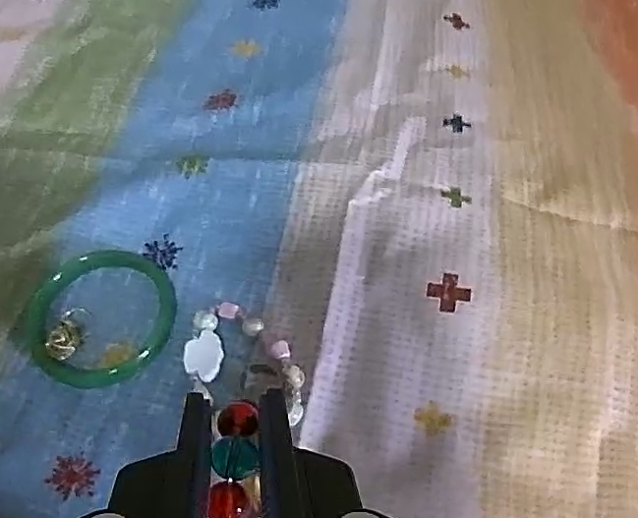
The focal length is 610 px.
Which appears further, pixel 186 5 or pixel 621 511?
pixel 186 5

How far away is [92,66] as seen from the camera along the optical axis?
0.379 m

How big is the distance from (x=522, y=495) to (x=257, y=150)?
0.723ft

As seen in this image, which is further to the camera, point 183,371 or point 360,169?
point 360,169

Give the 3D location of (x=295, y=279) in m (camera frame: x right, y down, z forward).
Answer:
(-0.011, 0.009, 0.279)

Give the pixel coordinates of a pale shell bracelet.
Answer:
(246,346)

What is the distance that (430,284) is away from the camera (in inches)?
10.84

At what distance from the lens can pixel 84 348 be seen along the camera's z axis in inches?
10.21

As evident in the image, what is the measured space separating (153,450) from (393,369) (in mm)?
106

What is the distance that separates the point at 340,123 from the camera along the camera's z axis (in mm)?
339

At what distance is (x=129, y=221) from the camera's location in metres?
0.301

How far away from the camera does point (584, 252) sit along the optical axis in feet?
0.939

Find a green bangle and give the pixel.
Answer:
(103, 331)

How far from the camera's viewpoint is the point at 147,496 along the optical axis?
3.31 inches

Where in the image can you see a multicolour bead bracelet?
(233, 493)

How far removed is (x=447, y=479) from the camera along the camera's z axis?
22.5cm

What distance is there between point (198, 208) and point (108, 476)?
142 mm

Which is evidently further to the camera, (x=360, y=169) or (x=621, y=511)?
(x=360, y=169)

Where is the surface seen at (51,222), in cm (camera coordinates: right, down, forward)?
(-14.3, -2.0, 30.1)

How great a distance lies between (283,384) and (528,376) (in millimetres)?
107
